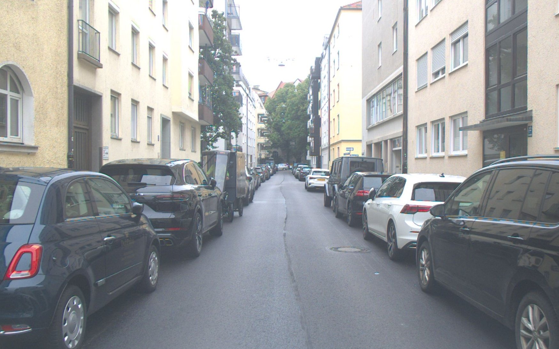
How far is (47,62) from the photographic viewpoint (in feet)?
41.0

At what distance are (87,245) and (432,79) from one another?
17944mm

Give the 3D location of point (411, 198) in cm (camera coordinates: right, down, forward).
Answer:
(220, 38, 856)

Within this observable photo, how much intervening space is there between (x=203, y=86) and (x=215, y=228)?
2805 centimetres

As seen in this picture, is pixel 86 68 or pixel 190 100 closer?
pixel 86 68

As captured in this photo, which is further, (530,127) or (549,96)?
(530,127)

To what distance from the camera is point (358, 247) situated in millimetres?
9920

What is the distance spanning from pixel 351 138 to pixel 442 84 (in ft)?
108

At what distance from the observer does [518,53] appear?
13.1 metres

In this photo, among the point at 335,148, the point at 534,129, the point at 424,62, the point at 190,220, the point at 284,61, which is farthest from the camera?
the point at 335,148

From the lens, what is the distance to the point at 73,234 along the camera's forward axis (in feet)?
14.2

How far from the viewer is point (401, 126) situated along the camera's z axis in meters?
25.5

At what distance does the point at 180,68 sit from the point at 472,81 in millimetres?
16132

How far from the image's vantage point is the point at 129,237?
18.3 feet

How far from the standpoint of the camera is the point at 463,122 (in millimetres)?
17032

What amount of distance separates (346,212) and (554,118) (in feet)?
20.6

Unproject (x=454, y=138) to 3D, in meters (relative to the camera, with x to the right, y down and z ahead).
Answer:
(6.15, -1.22, 17.94)

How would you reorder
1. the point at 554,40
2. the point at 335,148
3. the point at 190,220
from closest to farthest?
1. the point at 190,220
2. the point at 554,40
3. the point at 335,148

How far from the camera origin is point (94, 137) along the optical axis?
16403 millimetres

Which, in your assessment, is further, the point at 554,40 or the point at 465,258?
the point at 554,40

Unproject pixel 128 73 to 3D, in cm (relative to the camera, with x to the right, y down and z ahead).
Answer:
(-559, -354, 1915)

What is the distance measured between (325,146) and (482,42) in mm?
57491

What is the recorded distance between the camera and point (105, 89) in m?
16.7
